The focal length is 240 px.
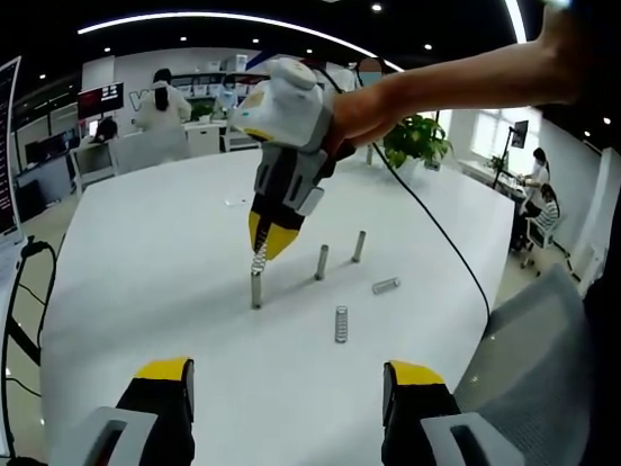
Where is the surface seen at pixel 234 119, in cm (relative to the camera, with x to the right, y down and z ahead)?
(-6.5, -10.1, 18.6)

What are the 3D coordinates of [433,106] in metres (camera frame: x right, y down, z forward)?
(0.133, -0.138, 0.205)

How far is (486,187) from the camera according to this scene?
4.641ft

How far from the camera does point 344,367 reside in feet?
0.768

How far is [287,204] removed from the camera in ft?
0.766

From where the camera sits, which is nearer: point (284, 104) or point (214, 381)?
point (284, 104)

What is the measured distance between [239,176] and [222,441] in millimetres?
741

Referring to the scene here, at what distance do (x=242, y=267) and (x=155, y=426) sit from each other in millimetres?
331

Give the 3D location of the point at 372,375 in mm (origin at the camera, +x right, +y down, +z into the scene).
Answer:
(74, 158, 228)

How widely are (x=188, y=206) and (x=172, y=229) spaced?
0.369ft

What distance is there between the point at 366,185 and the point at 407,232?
1.053ft

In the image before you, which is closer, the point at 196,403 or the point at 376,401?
the point at 196,403

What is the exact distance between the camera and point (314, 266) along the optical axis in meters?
0.389

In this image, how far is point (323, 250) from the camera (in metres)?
0.337

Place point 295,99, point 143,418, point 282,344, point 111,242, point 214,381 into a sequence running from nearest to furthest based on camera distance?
point 143,418
point 295,99
point 214,381
point 282,344
point 111,242

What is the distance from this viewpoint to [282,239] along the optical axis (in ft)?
0.797

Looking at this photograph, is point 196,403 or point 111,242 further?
point 111,242

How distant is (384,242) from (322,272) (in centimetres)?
19.2

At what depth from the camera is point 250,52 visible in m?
4.558

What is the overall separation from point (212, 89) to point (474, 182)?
540.3 cm

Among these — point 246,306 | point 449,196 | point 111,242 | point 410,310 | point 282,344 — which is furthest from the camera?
point 449,196

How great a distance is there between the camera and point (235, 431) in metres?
0.154

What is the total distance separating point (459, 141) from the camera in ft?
14.800
